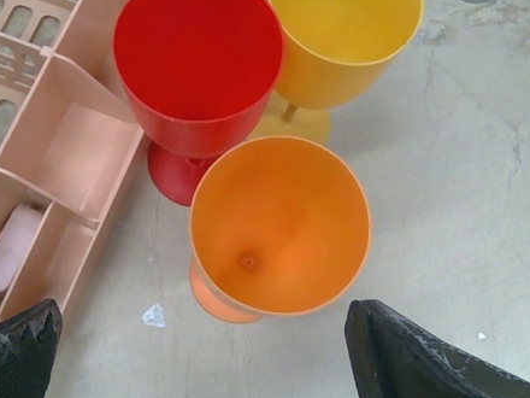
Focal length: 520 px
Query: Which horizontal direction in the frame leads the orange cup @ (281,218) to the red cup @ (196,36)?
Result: left
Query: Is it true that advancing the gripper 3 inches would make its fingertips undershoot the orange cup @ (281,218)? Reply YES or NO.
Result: YES
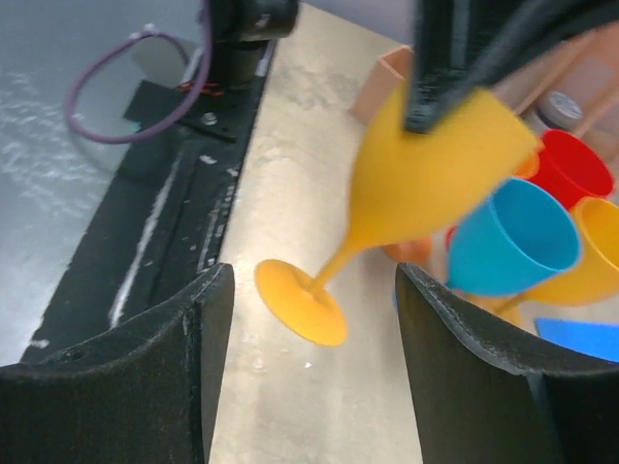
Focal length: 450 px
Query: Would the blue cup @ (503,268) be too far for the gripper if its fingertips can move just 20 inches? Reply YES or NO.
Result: NO
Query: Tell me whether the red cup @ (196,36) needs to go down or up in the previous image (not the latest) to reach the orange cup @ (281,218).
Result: down
